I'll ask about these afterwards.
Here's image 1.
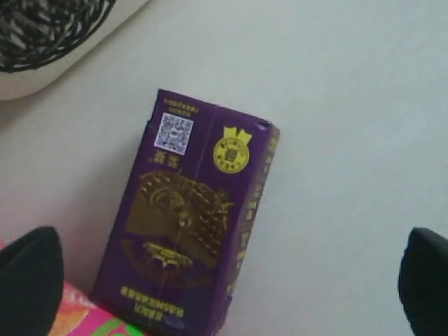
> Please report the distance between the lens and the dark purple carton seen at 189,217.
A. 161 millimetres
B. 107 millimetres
A
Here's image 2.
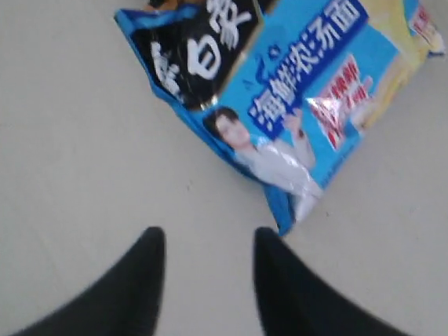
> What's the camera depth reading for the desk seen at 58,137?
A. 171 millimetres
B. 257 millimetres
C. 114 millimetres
B
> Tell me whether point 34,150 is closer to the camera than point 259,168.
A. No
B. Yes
A
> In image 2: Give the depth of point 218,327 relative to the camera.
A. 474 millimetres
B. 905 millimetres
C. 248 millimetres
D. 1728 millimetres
C
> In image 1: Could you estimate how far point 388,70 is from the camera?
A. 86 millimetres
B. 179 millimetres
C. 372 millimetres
B
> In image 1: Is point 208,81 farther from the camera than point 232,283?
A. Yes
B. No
A
